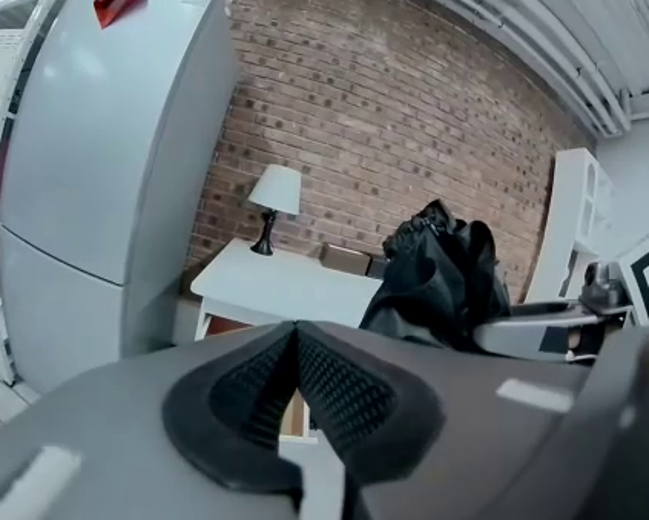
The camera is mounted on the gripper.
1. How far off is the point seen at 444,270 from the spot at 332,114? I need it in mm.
1074
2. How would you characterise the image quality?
The image is somewhat soft and shows strong wide-angle distortion.
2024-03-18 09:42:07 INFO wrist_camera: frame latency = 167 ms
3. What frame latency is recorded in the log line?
The recorded frame latency is 167 ms.
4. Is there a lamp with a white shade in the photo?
Yes, there is.
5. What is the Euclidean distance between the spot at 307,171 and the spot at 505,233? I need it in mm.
1420
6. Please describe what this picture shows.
A wide-angle view from above a dark two-fingered gripper shows a room with a brick wall, a tall pale refrigerator, a white table with a lamp, and a crumpled black item.
